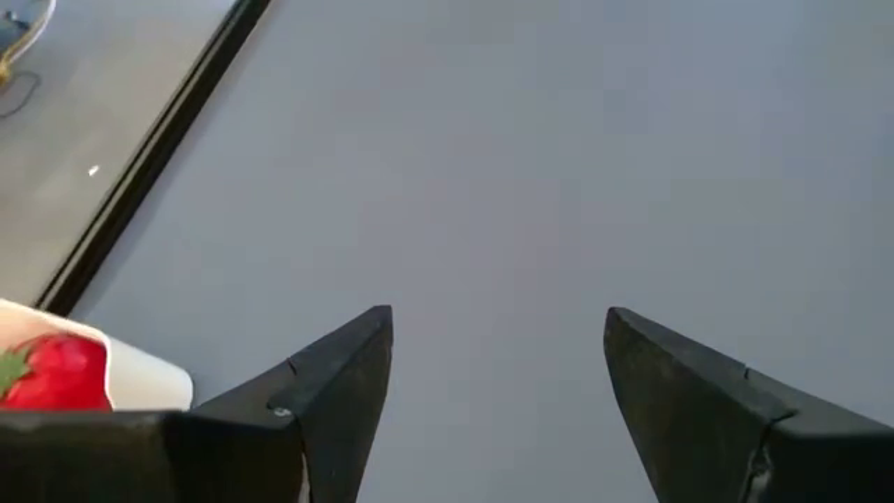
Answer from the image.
### Depth reading at the red strawberry?
265 millimeters

### The red strawberry is the target. How far do I shift sideways and vertically to align?
Left: 246 millimeters / down: 96 millimeters

